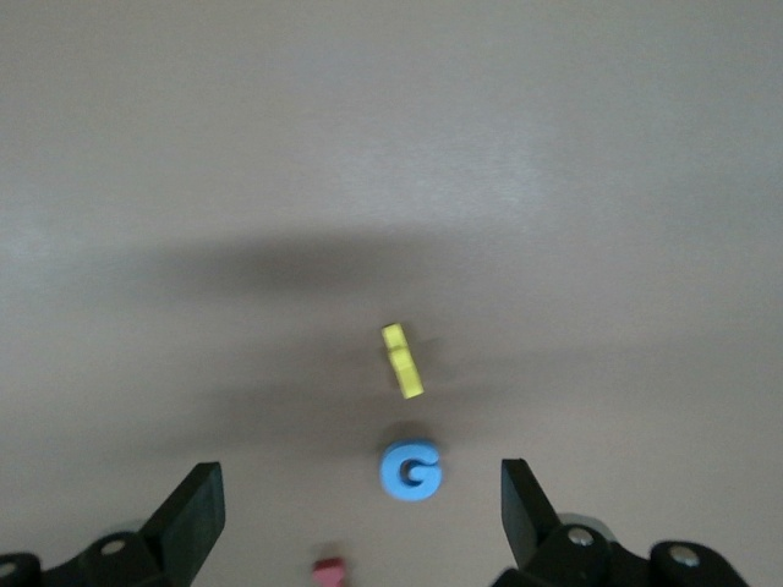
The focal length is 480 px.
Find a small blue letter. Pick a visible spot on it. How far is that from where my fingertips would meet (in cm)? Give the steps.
Where the fingertips would meet: pixel (363, 467), depth ≈ 16.4 cm
Small blue letter: pixel (411, 476), depth ≈ 24.7 cm
Ahead = object depth - fingertip depth = 24.7 - 16.4 = 8.3 cm
Right of the fingertips ≈ 2.0 cm
Down from the fingertips ≈ 3.5 cm
Distance = sqrt(ahead^2 + right^2 + down^2) = sqrt(8.3^2 + 2.0^2 + 3.5^2) = 9.2 cm
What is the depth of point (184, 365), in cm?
24.3
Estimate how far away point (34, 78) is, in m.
0.22
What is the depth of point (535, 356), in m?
0.25
